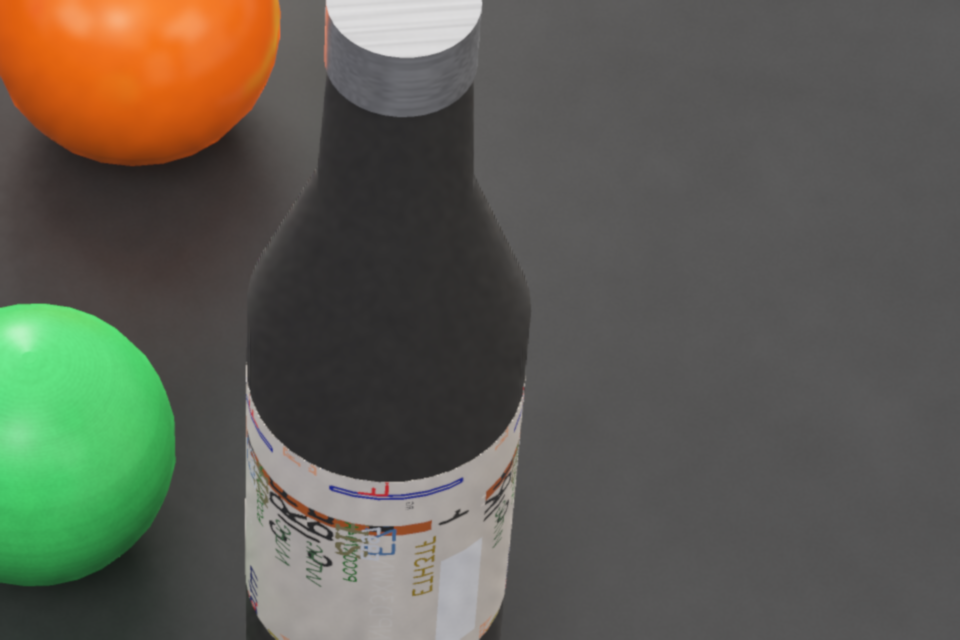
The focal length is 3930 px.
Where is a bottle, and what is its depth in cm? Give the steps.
Location: (386, 354)
Endpoints: (247, 320), (529, 320)
Size in pixels = 529 - 247 = 282 px
Actual size ≈ 5.9 cm
Depth = focal length × actual size / size in pixels = 3930 × 5.9 / 282 = 82.2 cm
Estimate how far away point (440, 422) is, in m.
0.814
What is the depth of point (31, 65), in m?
0.988
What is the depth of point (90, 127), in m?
0.992
